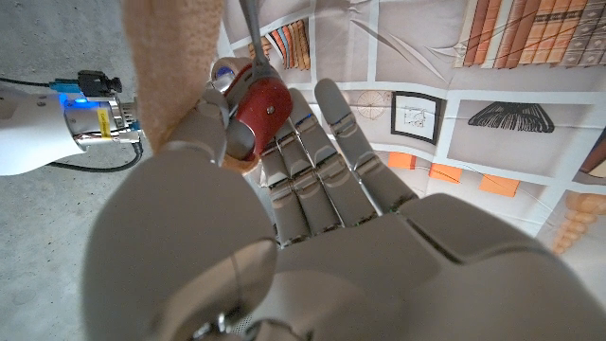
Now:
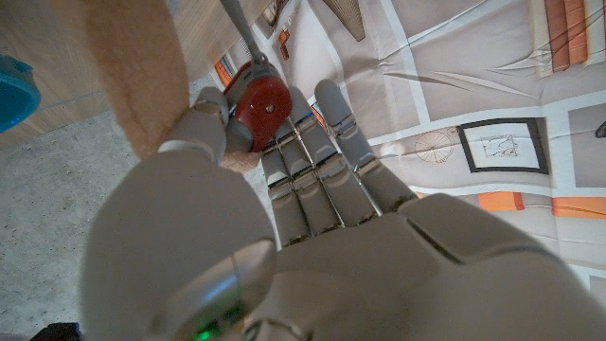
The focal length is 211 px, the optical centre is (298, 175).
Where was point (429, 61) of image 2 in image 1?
[389, 21]
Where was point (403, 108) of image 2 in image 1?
[358, 61]
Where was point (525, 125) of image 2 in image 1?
[434, 103]
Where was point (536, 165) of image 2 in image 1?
[431, 137]
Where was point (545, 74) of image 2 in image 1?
[458, 65]
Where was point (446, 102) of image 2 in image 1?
[391, 67]
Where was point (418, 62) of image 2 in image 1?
[380, 20]
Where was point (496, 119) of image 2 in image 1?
[419, 93]
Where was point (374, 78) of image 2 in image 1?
[342, 21]
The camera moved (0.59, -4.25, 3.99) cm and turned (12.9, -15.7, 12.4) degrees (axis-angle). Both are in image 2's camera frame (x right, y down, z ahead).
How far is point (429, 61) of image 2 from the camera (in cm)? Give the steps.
Match in image 1: (389, 21)
Lens distortion: small, but non-square pixels can throw off triangulation
Estimated depth ≈ 38.3 cm
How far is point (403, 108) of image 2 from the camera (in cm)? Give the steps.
Match in image 1: (358, 61)
Lens distortion: small, but non-square pixels can throw off triangulation
Estimated depth ≈ 44.8 cm
